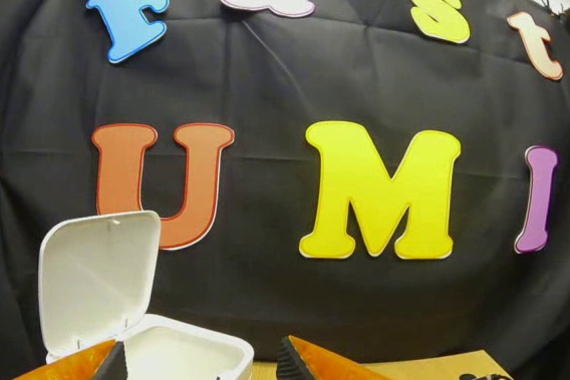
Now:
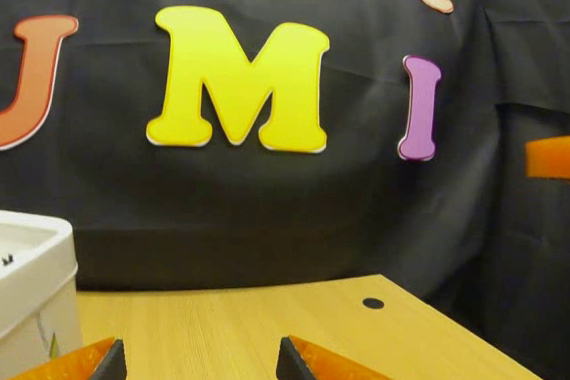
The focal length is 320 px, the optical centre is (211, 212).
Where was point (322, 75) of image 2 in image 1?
[453, 183]
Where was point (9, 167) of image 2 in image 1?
[175, 263]
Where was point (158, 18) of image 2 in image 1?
[308, 135]
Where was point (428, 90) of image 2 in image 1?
[545, 181]
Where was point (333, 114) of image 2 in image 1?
[460, 220]
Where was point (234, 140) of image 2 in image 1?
[373, 252]
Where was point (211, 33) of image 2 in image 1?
[356, 150]
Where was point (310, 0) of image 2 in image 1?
[440, 96]
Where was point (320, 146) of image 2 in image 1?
[446, 252]
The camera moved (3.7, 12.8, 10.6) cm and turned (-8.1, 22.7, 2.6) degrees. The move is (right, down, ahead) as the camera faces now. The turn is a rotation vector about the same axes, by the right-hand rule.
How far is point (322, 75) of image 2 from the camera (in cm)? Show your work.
Match in image 1: (453, 183)
Lens distortion: too large to triangulate
Depth by eye: about 54.5 cm
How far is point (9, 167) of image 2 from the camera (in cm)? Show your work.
Match in image 1: (175, 263)
Lens distortion: too large to triangulate
Depth by eye: about 47.1 cm
